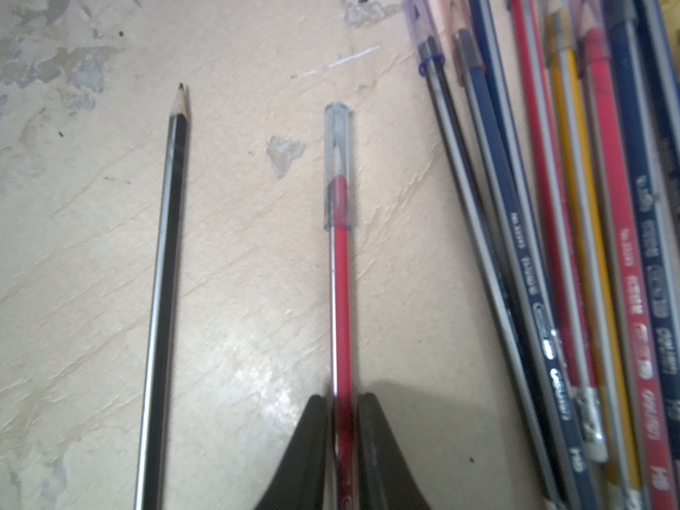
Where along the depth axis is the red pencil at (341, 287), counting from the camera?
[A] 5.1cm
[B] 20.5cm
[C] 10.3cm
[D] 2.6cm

[C] 10.3cm

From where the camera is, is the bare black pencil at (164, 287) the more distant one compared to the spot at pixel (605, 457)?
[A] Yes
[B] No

[A] Yes

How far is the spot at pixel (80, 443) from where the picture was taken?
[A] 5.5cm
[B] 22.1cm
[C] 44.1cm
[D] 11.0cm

[D] 11.0cm

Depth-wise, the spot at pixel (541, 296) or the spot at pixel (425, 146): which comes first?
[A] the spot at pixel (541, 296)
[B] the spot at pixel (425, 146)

[A] the spot at pixel (541, 296)

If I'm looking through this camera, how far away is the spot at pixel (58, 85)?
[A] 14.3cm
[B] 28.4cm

[A] 14.3cm

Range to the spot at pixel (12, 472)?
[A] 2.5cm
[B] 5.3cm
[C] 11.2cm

[C] 11.2cm

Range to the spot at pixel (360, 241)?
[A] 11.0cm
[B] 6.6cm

[A] 11.0cm

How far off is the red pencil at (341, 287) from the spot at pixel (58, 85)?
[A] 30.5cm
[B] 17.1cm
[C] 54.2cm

[B] 17.1cm

